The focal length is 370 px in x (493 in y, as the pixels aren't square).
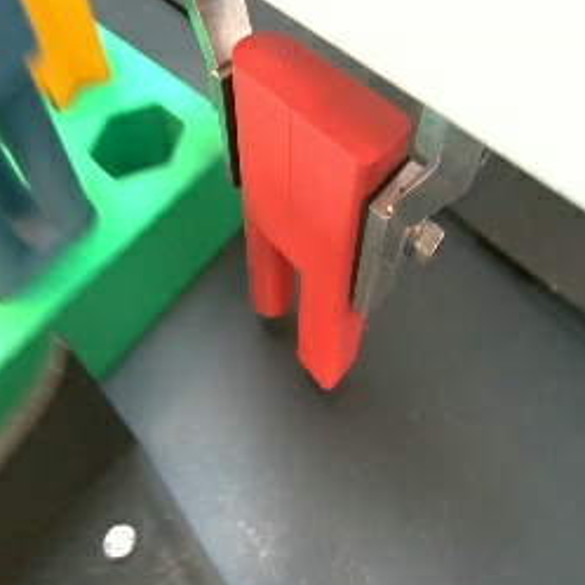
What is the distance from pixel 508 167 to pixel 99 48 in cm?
25.2

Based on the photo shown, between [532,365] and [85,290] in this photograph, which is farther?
[532,365]

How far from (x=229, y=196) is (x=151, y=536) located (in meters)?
0.139

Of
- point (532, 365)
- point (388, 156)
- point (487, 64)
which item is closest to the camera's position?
point (487, 64)

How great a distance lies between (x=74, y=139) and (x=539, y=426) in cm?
27.3

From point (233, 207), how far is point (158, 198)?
0.054m

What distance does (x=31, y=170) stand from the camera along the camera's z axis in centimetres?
14.3

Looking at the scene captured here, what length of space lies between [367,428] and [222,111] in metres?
0.129

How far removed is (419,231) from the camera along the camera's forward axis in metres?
0.110

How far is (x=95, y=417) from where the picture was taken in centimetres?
14.1

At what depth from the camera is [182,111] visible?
0.215m

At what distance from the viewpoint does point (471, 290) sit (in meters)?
0.221

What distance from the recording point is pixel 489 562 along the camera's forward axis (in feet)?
0.517

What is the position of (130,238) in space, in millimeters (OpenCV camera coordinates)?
(-76, -19, 171)

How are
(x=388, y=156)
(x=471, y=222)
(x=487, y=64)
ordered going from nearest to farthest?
1. (x=487, y=64)
2. (x=388, y=156)
3. (x=471, y=222)

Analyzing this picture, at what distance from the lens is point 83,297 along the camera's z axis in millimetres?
162

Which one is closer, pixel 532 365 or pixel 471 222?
pixel 532 365

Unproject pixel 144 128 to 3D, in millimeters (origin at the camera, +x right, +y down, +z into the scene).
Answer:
(-93, -77, 227)

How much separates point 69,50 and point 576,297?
12.14 inches

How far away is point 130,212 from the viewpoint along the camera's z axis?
0.178 metres

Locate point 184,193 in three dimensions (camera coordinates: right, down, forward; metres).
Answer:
(-0.056, -0.038, 0.188)

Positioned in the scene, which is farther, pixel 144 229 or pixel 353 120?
pixel 144 229

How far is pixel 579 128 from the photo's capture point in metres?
0.057
